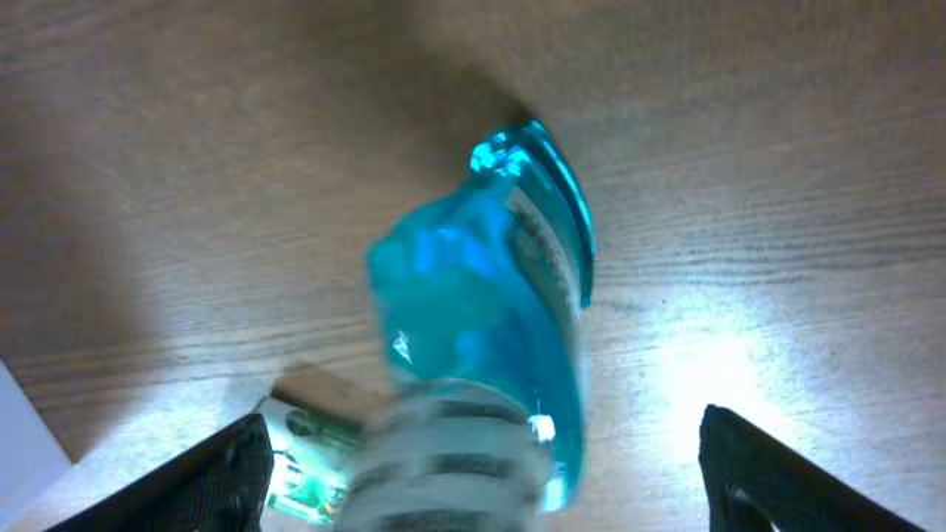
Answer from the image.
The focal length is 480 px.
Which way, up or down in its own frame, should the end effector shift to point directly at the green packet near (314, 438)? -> Down.
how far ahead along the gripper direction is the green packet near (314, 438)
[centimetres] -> Roughly 12.0 centimetres.
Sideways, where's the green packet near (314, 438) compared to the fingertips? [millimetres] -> Left 83 millimetres.
